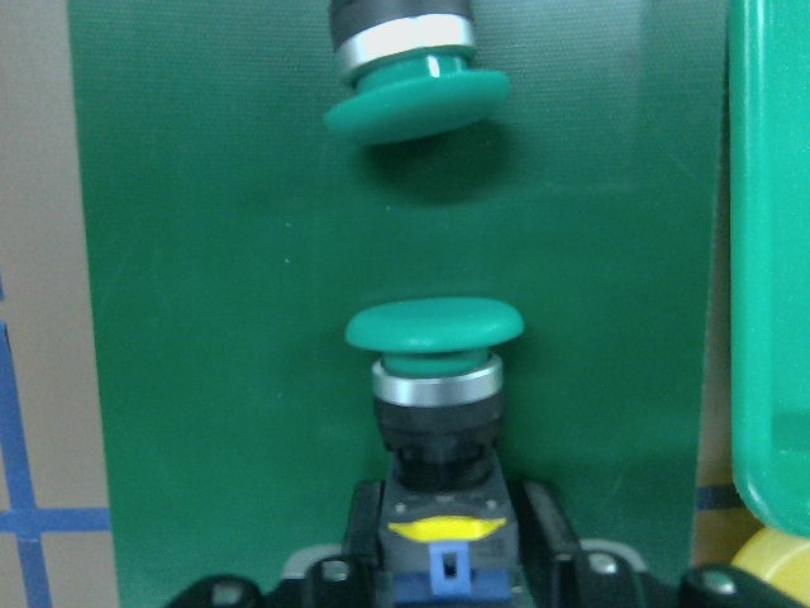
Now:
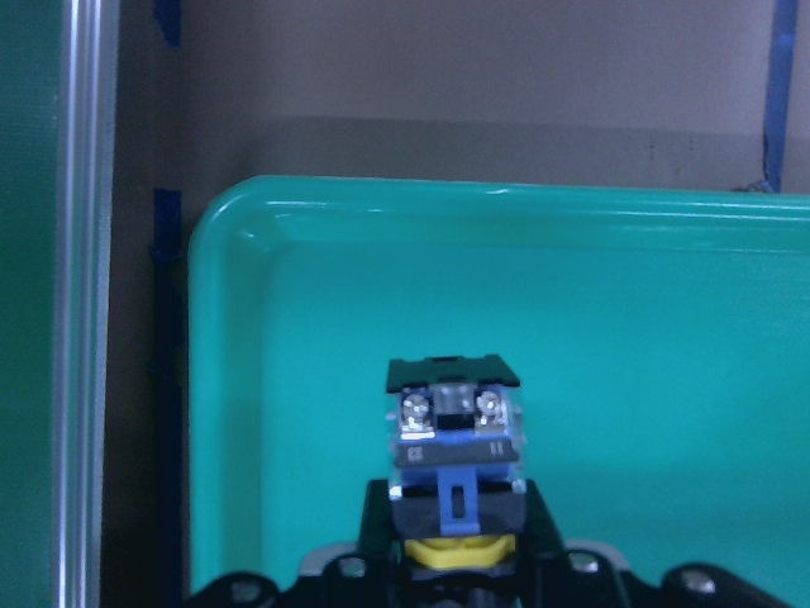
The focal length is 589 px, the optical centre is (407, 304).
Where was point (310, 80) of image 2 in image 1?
out of view
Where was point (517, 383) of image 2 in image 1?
moved
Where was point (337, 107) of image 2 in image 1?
out of view
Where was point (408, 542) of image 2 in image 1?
moved
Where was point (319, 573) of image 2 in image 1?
on the gripper
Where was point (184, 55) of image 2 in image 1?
out of view
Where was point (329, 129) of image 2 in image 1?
out of view
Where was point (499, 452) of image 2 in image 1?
moved
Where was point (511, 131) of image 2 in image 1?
out of view
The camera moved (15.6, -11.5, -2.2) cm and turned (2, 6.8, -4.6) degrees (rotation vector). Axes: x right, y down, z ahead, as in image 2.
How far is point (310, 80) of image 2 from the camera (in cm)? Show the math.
Same point in image 1: out of view, so can't triangulate
Depth by eye ≈ 21.9 cm
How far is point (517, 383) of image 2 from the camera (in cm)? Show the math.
Same point in image 1: it moved, so can't triangulate
Depth by eye ≈ 13.7 cm
